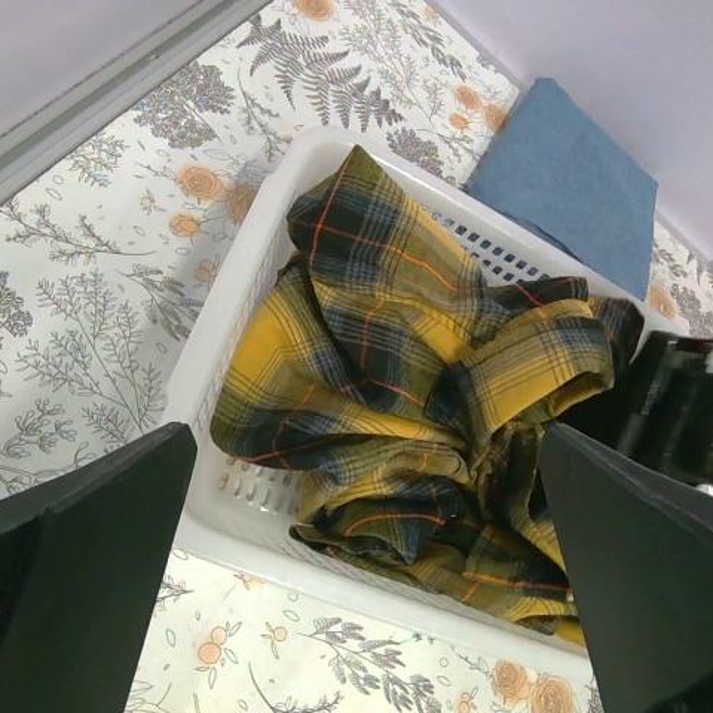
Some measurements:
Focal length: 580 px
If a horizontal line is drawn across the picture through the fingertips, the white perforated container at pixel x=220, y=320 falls above it.
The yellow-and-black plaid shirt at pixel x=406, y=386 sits 17.9 cm from the gripper's fingertips.
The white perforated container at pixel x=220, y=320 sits 16.6 cm from the gripper's fingertips.
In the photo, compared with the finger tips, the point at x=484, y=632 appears lower.
